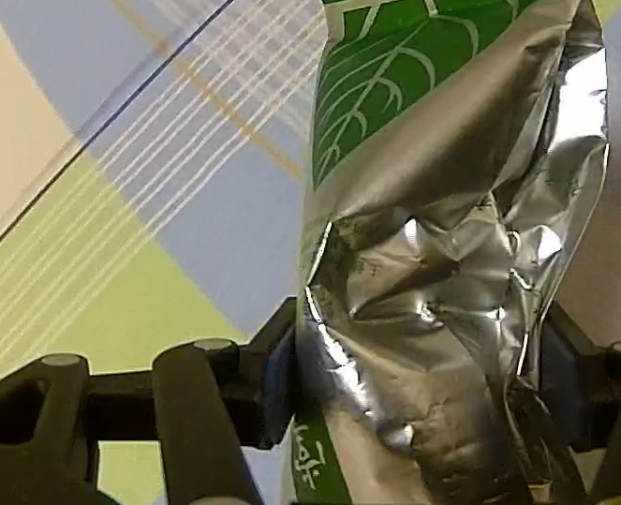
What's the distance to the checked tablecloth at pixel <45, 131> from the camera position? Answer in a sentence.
It's 14.8 in away.
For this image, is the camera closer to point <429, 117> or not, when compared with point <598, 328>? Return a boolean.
True
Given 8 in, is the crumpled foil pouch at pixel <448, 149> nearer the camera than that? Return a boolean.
True
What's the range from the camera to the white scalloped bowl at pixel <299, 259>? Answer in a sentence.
I don't see the white scalloped bowl anywhere in the frame.
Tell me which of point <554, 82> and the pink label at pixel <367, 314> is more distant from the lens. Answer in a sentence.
I don't see a pink label.
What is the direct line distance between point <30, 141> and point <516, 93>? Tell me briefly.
12.7 in or so.
